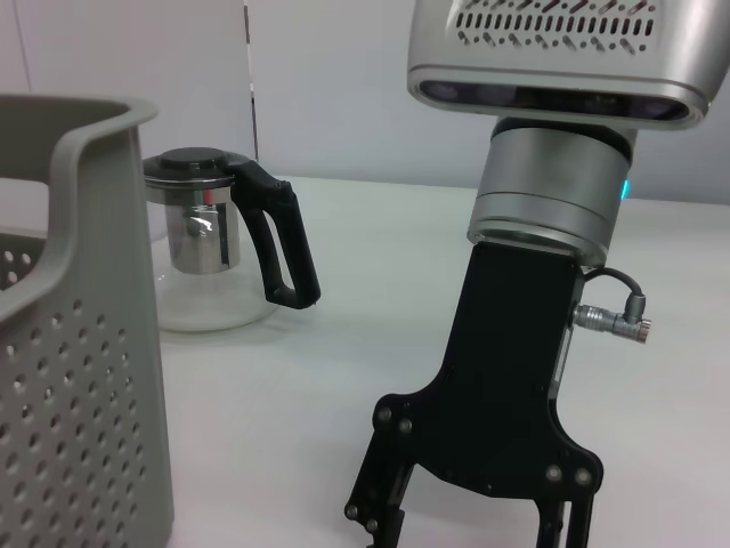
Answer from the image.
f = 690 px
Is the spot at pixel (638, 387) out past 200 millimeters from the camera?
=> yes
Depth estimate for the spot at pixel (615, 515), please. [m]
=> 0.332 meters, roughly.
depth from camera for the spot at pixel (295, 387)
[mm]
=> Roughly 437 millimeters from the viewpoint.
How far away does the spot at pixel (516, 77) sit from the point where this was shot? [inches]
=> Roughly 8.5 inches from the viewpoint.
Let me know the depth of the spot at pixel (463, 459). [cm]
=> 25.1 centimeters, roughly.
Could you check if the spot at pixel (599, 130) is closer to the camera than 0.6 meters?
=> yes
